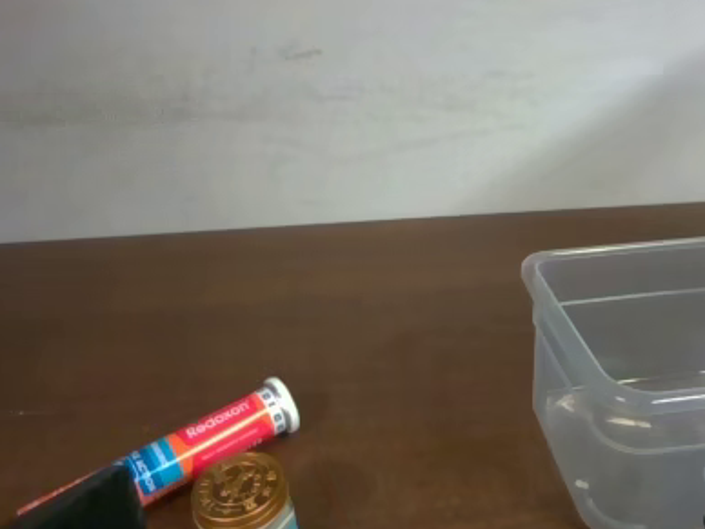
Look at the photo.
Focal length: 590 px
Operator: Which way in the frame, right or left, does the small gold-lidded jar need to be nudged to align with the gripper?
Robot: right
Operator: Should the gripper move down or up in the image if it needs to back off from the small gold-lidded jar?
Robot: up
